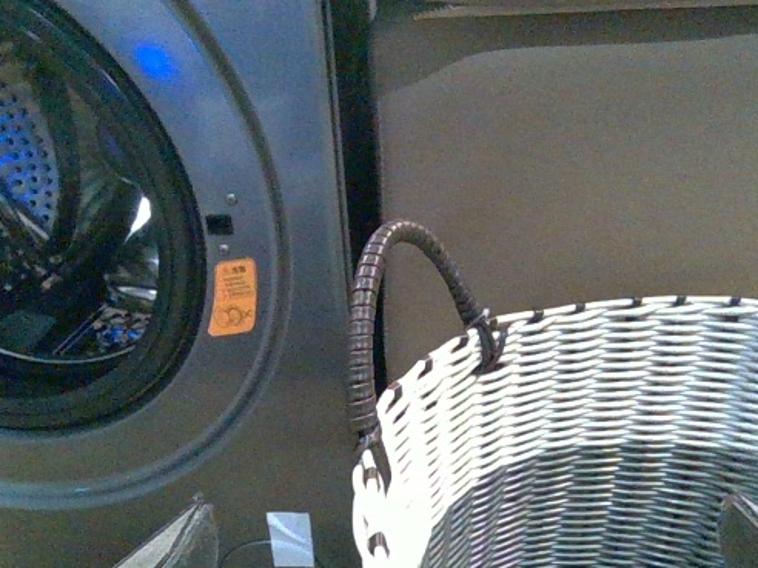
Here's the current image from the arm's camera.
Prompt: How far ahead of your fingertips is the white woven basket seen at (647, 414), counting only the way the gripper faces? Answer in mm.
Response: 313 millimeters

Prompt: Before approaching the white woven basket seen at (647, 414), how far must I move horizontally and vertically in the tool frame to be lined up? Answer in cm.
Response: Right: 18 centimeters / down: 19 centimeters

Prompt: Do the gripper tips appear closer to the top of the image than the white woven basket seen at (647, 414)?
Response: No

